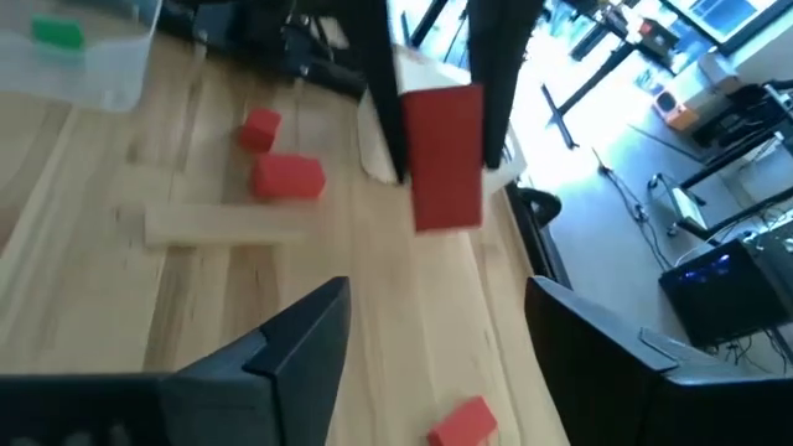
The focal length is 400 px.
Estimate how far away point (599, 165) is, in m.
3.22
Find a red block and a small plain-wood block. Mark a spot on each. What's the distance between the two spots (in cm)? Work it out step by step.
Red block: pixel (288, 175), depth ~ 37.2 cm
Small plain-wood block: pixel (182, 224), depth ~ 31.7 cm
Difference in the image plane ~ 8.2 cm
Depth difference = 37.2 - 31.7 = 5.5 cm
Straight-line distance = sqrt(difference in the image plane**2 + depth difference**2) = sqrt(8.2**2 + 5.5**2) = 9.9 cm
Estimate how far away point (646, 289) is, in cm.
250.4
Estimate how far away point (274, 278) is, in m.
0.34
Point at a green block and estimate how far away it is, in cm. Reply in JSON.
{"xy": [56, 31], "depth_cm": 33.0}
